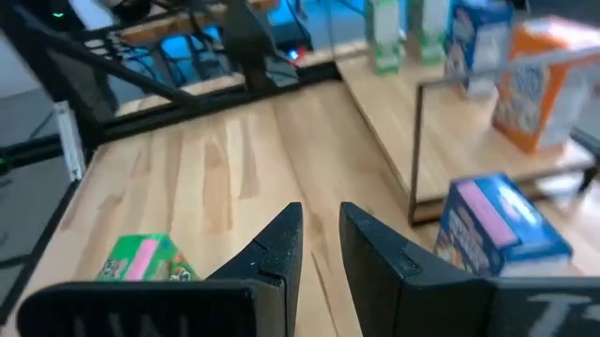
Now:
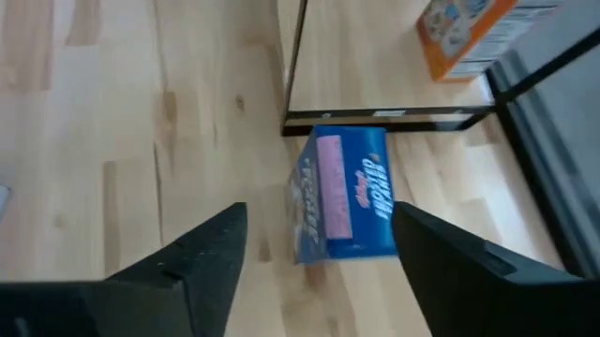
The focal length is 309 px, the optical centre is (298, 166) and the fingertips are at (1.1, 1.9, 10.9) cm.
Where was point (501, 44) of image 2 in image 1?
[571, 109]
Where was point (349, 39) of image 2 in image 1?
[443, 146]
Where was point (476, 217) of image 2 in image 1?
out of view
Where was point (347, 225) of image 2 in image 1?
[509, 231]
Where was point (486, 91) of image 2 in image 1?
[582, 151]
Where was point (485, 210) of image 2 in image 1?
out of view
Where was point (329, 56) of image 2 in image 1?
[433, 160]
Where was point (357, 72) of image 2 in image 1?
[459, 164]
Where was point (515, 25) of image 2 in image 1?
[574, 92]
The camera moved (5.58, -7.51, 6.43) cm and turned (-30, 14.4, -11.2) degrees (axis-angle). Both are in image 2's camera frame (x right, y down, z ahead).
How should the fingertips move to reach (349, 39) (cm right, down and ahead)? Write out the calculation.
Match in image 1: (443, 146)
Lens distortion: small
Corrected for the turn = (443, 146) rotated by (30, -14.4, 11.2) degrees = (389, -3)
Parallax in y = -3 - 39 = -42 px
Pixels from centre = -3 - 166 = -169 px
Depth = (focal length × move down - pixels from centre × move ahead) / parallax = (309 × (-7.51) - (-169) × 6.43) / (-42) = (-2320.59 - (-1086.67)) / (-42) = -1233.92 / (-42) = 29.4 cm
Right of the camera = (x - centre x) × depth / focal length = (349 - 298) × 29.4 / 309 = 4.9 cm
Down from the camera = (y - centre y) × depth / focal length = (39 - 166) × 29.4 / 309 = -12.1 cm
From the fingertips = (right, down, depth) - fingertips = (4.9, -12.1, 29.4) - (1.1, 1.9, 10.9) = (3.8, -14.0, 18.5) cm
Between the fingers? no
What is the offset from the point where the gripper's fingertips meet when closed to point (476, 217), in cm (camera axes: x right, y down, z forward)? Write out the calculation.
Match in image 1: out of view, so can't triangulate
Depth ≈ 29.8 cm
Right of the camera ≈ 17.4 cm
Down from the camera ≈ 5.0 cm
From the fingertips = (right, down, depth) - fingertips = (17.4, 5.0, 29.8) - (1.1, 1.9, 10.9) = (16.3, 3.1, 18.9) cm
Between the fingers? no
